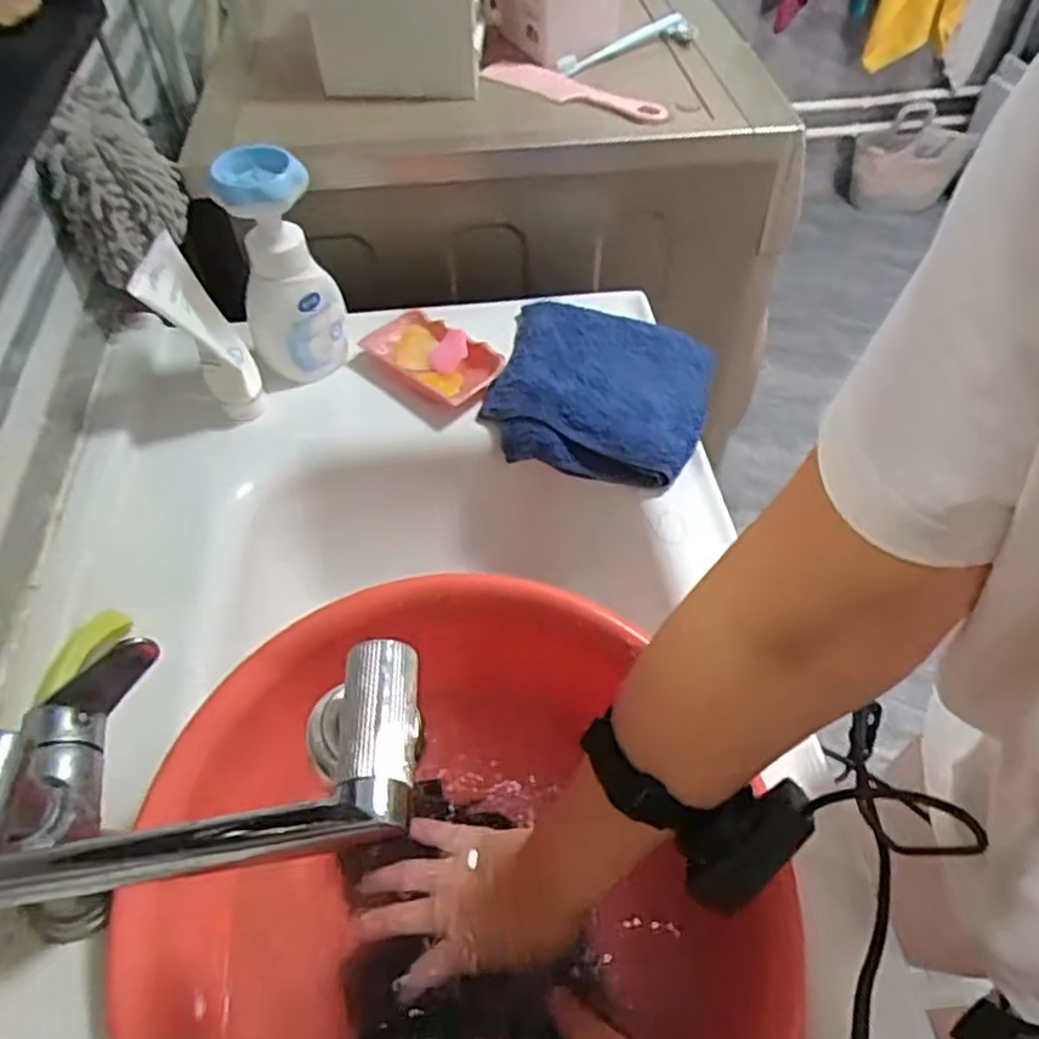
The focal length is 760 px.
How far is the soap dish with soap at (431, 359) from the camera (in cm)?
70.7
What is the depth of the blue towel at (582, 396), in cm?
68.3
